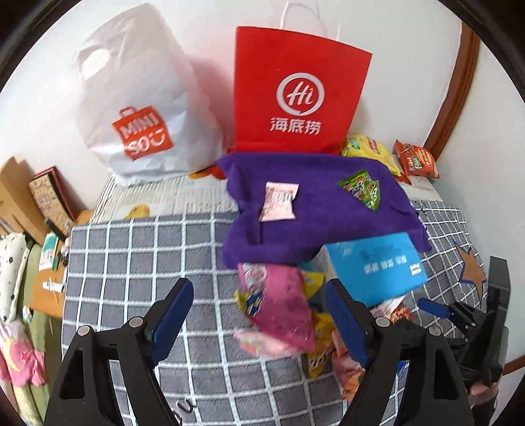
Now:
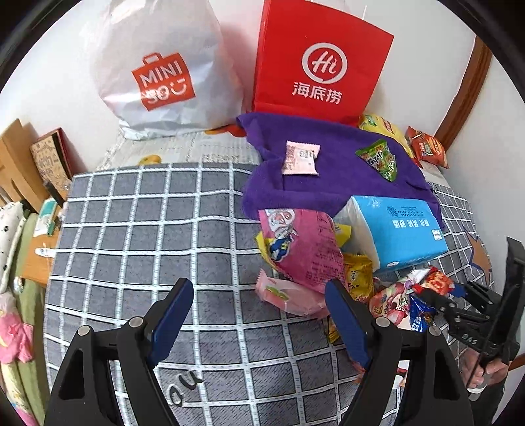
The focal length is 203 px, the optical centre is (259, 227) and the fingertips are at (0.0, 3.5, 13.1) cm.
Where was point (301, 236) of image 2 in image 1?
[271, 294]
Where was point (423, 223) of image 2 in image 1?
[399, 260]
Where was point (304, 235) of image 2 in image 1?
[273, 293]
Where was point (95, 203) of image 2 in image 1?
[94, 255]
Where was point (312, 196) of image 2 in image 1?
[285, 248]
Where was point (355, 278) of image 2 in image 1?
[320, 334]
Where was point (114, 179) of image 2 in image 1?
[108, 233]
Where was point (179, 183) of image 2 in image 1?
[166, 237]
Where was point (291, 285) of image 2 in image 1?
[264, 336]
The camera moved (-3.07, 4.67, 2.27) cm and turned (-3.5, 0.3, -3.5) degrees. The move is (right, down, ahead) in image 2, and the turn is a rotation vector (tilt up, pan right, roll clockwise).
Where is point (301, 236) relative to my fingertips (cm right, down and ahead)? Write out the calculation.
Match in image 1: (271, 294)
Lens distortion: too large to triangulate
Depth ~ 16.9 cm
Right of the camera = (x - centre x) * depth / focal length = (301 - 259) * 16.9 / 203 = 3.5 cm
Down from the camera = (y - centre y) * depth / focal length = (236 - 227) * 16.9 / 203 = 0.7 cm
From the fingertips = (right, down, depth) - fingertips = (3.5, 0.7, 16.9) - (0.0, 3.5, 13.1) = (3.5, -2.8, 3.8) cm
Would the fingertips close on that exact spot? no
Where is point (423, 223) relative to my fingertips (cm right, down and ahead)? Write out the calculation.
Match in image 1: (399, 260)
Lens distortion: too large to triangulate
Depth ~ 19.6 cm
Right of the camera ~ 21.0 cm
Down from the camera ~ -0.5 cm
From the fingertips = (right, down, depth) - fingertips = (21.0, -0.5, 19.6) - (0.0, 3.5, 13.1) = (21.0, -4.0, 6.5) cm
Would the fingertips close on that exact spot? no
